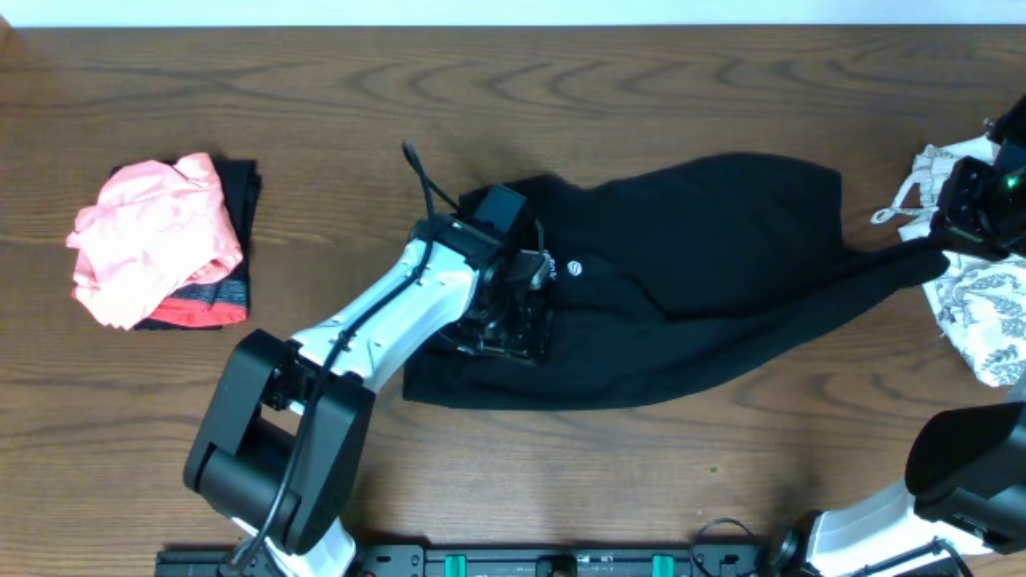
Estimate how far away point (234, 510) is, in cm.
47.1
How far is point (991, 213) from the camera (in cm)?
60.4
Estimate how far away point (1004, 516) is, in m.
0.47
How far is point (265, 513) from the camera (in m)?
0.46
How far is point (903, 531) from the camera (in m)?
0.55
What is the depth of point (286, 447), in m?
0.48
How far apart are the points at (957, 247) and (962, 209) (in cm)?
4.2
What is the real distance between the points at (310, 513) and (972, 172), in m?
0.60
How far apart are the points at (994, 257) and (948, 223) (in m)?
0.06
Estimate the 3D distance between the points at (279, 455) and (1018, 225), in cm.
59.0
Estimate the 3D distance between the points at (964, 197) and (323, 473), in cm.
56.3
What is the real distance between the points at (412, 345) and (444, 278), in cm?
6.1
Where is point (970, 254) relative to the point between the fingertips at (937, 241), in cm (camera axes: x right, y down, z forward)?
-0.8, 1.6, -6.6
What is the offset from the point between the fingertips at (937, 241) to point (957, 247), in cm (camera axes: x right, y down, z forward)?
-2.4, 1.0, -7.3
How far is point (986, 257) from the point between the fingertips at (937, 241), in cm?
8.1
